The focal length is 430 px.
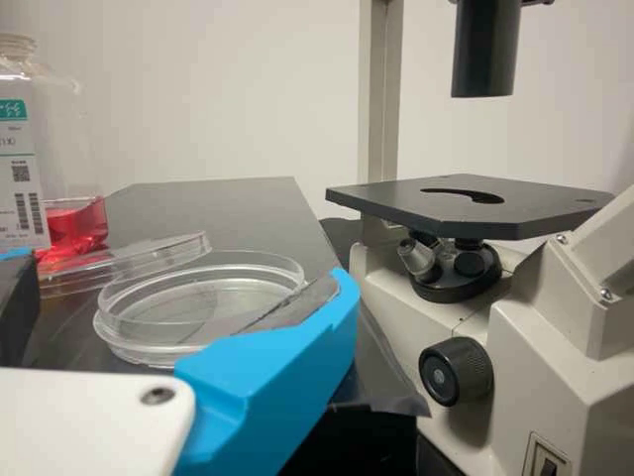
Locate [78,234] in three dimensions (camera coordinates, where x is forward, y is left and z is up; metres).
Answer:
(0.285, 0.156, 0.002)

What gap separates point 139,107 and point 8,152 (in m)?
0.667

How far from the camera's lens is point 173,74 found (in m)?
0.840

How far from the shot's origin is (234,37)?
81.3 centimetres

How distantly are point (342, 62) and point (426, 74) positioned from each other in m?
0.171

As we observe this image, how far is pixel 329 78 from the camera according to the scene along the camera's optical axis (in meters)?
0.821

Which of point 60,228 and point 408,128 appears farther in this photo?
point 408,128

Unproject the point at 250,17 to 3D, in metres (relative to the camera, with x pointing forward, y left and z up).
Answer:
(0.802, 0.125, 0.405)

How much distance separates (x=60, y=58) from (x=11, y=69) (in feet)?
2.396

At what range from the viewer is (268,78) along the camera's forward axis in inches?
32.62

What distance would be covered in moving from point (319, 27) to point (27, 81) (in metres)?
0.646

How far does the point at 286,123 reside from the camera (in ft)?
2.789

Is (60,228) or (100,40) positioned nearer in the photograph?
(60,228)

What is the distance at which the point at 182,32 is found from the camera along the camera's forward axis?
81.7 centimetres

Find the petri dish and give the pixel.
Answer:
(199, 308)

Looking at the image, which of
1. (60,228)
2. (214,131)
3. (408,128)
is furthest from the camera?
(214,131)

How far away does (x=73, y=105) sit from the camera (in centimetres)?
28.9

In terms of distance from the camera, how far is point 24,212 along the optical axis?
26.6 cm
